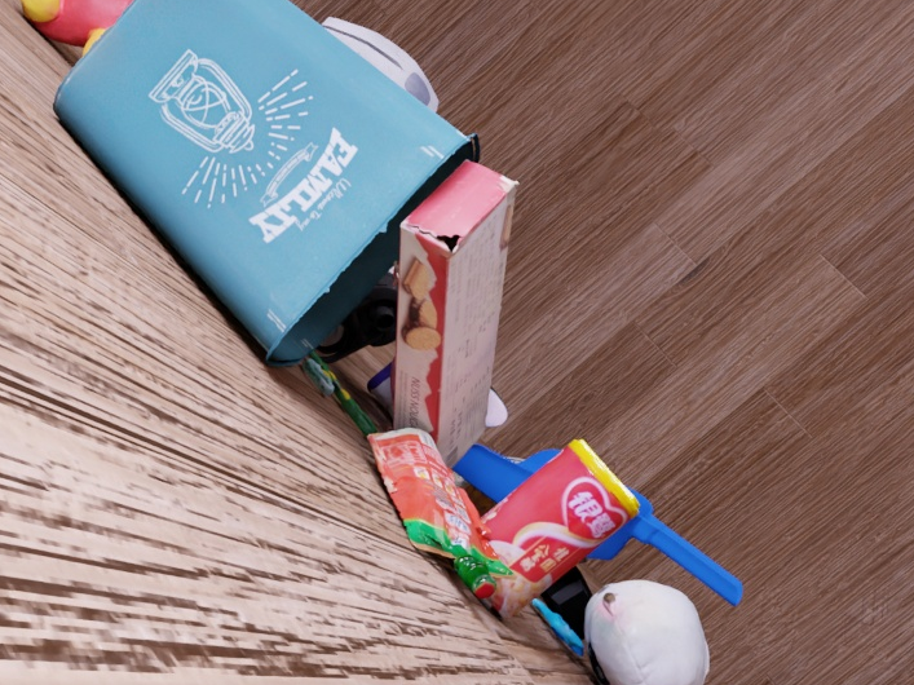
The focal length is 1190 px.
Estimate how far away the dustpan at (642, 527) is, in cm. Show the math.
Endpoints: (469, 448), (741, 595)
Real size ≈ 27.8 cm
Size in pixels = √((741 - 469)² + (595 - 448)²) = 309 px
Depth = focal length · real size / size in pixels = 1190 · 27.8 / 309 = 107.1 cm
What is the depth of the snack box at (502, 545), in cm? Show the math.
Endpoints: (461, 483), (510, 616)
Real size ≈ 13.7 cm
Size in pixels = √((510 - 461)² + (616 - 483)²) = 142 px
Depth = focal length · real size / size in pixels = 1190 · 13.7 / 142 = 114.8 cm
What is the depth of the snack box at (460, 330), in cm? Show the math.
Endpoints: (482, 164), (445, 461)
Real size ≈ 20.6 cm
Size in pixels = √((482 - 445)² + (461 - 164)²) = 299 px
Depth = focal length · real size / size in pixels = 1190 · 20.6 / 299 = 82.0 cm
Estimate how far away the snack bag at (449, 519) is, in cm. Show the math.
Endpoints: (385, 431), (478, 589)
Real size ≈ 12.1 cm
Size in pixels = √((478 - 385)² + (589 - 431)²) = 183 px
Depth = focal length · real size / size in pixels = 1190 · 12.1 / 183 = 78.7 cm
